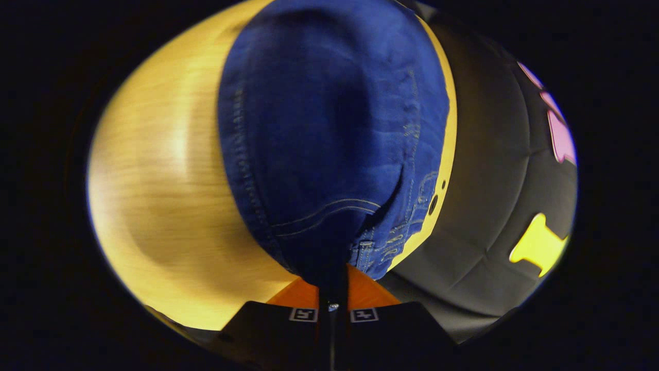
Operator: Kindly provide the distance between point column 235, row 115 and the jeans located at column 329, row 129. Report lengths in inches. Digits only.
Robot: 2.4
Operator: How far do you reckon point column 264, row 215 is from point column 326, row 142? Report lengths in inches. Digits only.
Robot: 2.6
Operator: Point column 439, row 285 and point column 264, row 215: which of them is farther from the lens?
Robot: point column 439, row 285
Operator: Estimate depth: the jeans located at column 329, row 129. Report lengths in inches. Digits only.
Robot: 4.0
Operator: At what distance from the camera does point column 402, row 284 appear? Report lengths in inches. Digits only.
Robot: 19.6
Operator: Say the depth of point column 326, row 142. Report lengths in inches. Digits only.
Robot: 4.0
